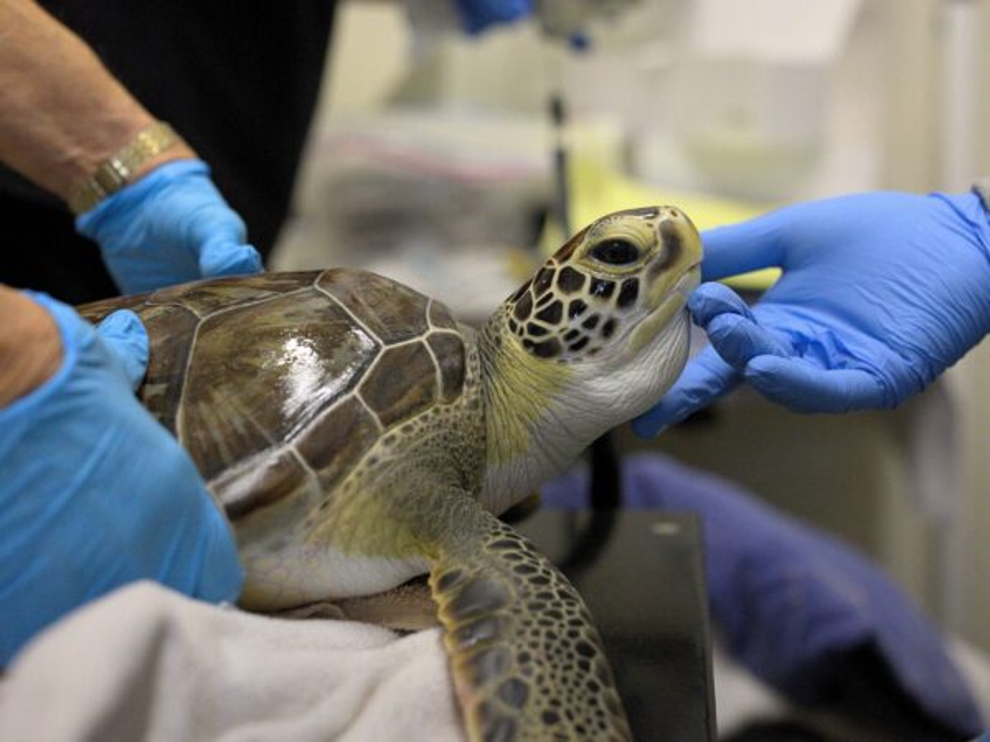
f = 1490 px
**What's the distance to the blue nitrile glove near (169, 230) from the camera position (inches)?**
37

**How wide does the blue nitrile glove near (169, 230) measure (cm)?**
11

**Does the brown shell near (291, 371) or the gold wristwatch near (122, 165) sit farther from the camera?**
gold wristwatch

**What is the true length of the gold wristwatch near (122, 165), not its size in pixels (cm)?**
8

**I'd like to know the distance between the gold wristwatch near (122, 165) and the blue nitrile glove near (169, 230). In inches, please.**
2

